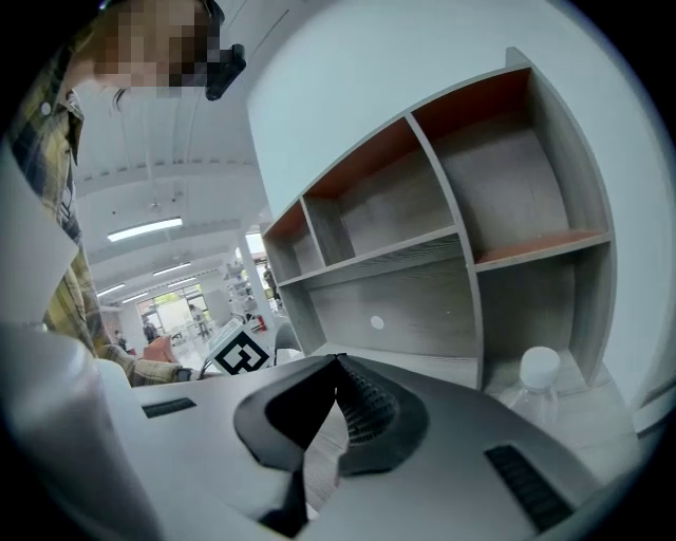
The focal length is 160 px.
depth of the surface at (244, 206)
Use metres.
Answer: About 2.82 m
Say whether the surface at (257, 161) is located less than 4.3 m from the camera that shot this. Write 1 for yes and 0 for no.
Answer: 1
At what distance from the camera does the surface at (477, 220) appear (metres)?
Answer: About 0.26 m
I'd like the distance from the camera to the surface at (399, 148). Use metres.
Answer: About 0.28 m
At what distance from the camera does the surface at (365, 365) appear (metres)?
Answer: About 0.09 m
